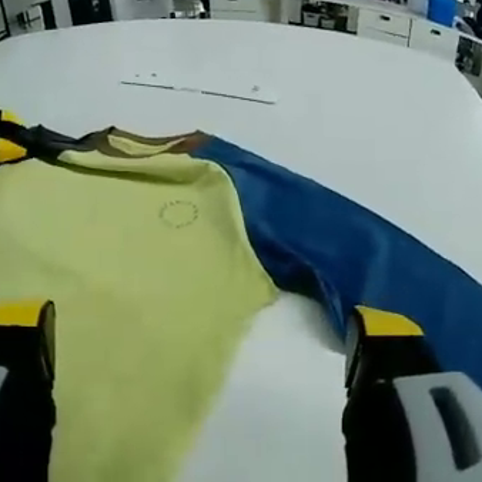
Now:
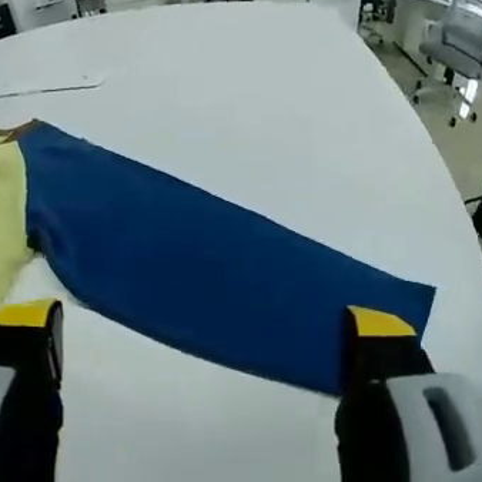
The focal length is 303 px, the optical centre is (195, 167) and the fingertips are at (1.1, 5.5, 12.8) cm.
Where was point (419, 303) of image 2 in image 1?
out of view
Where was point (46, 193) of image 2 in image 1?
[269, 221]
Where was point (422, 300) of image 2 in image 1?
out of view
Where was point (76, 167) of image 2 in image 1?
[288, 194]
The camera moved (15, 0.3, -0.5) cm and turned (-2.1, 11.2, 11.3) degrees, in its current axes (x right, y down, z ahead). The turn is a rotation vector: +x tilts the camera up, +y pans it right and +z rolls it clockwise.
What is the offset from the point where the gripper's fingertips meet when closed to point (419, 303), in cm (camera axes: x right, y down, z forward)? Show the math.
In image 1: out of view, so can't triangulate
Estimated depth: about 13.9 cm
Right of the camera: about 14.4 cm
Down from the camera: about 8.7 cm
Offset = (right, down, depth) - fingertips = (14.4, 8.7, 13.9) - (1.1, 5.5, 12.8) = (13.3, 3.2, 1.1) cm
Between the fingers? no
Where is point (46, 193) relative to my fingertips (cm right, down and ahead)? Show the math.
In image 1: (269, 221)
Lens distortion: too large to triangulate
Estimated depth: about 24.6 cm
Right of the camera: about -13.3 cm
Down from the camera: about 2.3 cm
Offset = (right, down, depth) - fingertips = (-13.3, 2.3, 24.6) - (1.1, 5.5, 12.8) = (-14.4, -3.2, 11.8) cm
Between the fingers? no
